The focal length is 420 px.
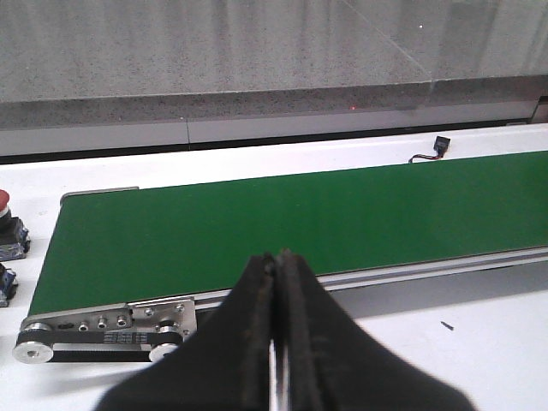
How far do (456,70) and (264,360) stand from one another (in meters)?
0.701

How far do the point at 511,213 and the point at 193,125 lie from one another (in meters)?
0.426

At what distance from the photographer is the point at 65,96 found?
0.560 m

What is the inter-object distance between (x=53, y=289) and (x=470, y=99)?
2.081 ft

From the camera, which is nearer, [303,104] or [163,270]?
[163,270]

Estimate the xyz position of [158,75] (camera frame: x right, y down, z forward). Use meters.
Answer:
(-0.171, -0.163, 0.621)

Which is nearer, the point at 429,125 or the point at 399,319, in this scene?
the point at 399,319

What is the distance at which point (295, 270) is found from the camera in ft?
0.341

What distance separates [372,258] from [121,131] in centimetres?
40.8

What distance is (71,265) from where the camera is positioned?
0.369m

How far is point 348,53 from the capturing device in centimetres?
72.0

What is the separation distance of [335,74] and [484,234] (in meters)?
0.338

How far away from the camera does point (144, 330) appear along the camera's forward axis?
353 millimetres

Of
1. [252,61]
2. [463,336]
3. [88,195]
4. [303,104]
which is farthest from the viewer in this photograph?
[252,61]

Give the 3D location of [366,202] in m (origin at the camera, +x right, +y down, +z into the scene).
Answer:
(0.097, 0.017, 0.446)

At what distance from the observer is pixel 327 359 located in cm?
6.7

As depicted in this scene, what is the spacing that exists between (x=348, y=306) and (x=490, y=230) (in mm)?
159

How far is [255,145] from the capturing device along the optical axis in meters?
0.668

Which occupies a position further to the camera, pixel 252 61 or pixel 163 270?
pixel 252 61

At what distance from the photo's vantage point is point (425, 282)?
1.489 ft

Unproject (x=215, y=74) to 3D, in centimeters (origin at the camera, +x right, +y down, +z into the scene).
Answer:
(-8.9, -16.7, 63.1)

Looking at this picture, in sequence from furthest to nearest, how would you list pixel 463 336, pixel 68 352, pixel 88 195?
1. pixel 88 195
2. pixel 463 336
3. pixel 68 352

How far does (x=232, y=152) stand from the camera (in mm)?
639
